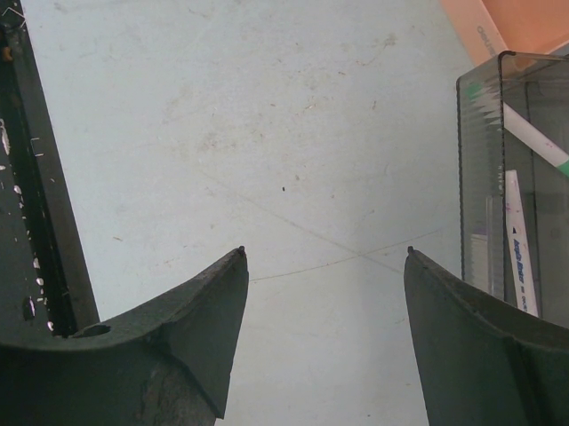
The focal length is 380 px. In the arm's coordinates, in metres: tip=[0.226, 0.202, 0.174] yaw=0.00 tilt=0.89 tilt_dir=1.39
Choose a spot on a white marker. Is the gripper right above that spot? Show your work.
White marker: pixel (524, 268)
Spot straight below the gripper: (283, 228)
Error right in the picture ≈ 0.168 m
Error up in the picture ≈ -0.027 m
Picture right, in the arm's axes = (cos(yaw), sin(yaw)) = (cos(0.00), sin(0.00)) = (1.000, 0.000)
Picture up, in the arm's axes = (-sin(yaw), cos(yaw)) = (0.000, 1.000)
Move = error right · picture right + error up · picture up = 0.168 · (1.000, 0.000) + (-0.027) · (0.000, 1.000) = (0.168, -0.027) m
New position = tip + move = (0.226, 0.202) + (0.168, -0.027) = (0.394, 0.175) m
Length of the move = √(0.168² + (-0.027)²) = 0.170 m
Lined up (within 0.02 m)? 0.170 ≥ 0.02, so no
